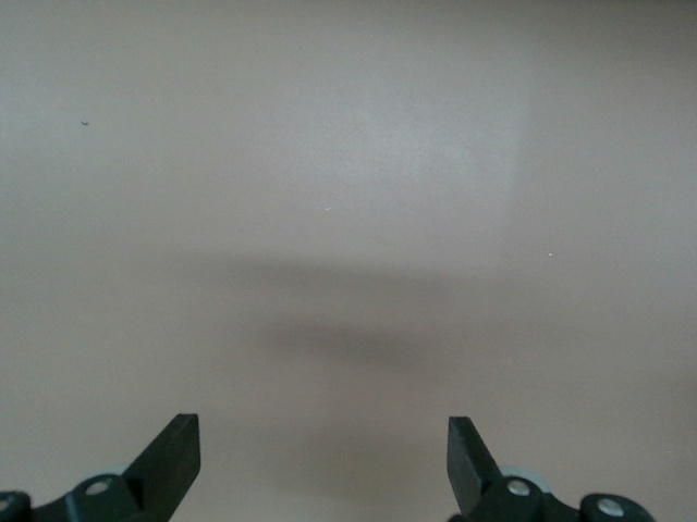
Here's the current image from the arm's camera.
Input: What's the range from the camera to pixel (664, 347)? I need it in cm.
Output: The camera is 52.0 cm from pixel (664, 347).
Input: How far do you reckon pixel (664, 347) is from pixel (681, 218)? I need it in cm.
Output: Around 16.0 cm, point to point.
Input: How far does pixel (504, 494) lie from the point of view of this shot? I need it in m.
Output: Maybe 0.102 m.
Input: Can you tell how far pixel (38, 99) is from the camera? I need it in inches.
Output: Close to 19.9 in.
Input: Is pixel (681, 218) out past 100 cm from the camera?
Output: no
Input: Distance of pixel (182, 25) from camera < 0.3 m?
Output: no
